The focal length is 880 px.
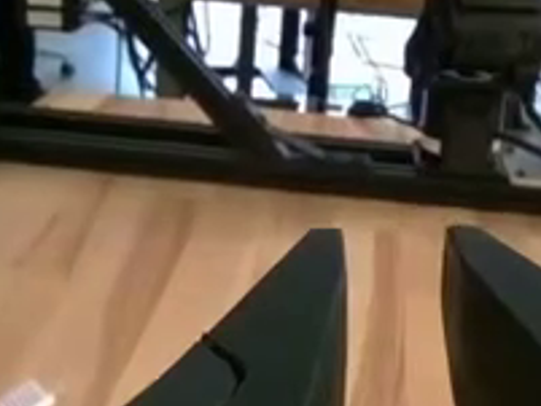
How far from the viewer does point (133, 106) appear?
2.465ft

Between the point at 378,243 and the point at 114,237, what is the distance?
0.163 m

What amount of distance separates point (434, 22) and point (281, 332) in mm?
546

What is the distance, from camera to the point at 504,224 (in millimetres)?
592

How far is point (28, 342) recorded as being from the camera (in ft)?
1.426

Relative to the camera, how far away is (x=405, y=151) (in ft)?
2.140

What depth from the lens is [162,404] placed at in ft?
0.217

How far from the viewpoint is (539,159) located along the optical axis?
2.059 ft

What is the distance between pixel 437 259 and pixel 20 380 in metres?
0.256

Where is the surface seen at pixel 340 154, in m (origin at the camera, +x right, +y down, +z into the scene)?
(0.050, -0.035, 0.622)

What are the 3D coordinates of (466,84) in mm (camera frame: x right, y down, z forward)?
(135, -81, 589)

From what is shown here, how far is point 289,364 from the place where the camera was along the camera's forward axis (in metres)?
0.072

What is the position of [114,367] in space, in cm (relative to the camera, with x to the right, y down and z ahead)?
(-7.1, 7.5, 42.0)

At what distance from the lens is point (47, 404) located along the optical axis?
0.389 m

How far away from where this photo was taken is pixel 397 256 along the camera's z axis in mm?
541

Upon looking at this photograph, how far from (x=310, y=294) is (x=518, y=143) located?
0.556 m

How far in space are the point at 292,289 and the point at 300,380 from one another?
0.019m
